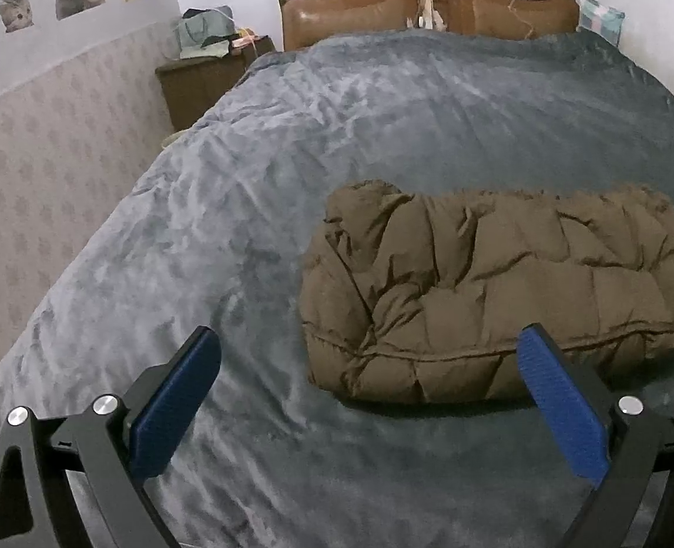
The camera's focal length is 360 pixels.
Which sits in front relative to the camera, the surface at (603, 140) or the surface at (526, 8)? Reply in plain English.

The surface at (603, 140), it seems.

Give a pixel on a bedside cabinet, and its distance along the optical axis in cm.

(203, 83), 182.1 cm

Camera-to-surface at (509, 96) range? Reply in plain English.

103.8 cm from the camera.

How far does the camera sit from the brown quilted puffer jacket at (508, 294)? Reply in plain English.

About 36.2 cm from the camera.

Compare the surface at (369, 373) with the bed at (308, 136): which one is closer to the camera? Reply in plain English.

Looks like the surface at (369, 373).

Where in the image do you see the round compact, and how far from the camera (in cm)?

I don't see the round compact anywhere in the frame.

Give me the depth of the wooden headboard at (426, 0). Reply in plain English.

Approximately 156.9 cm.

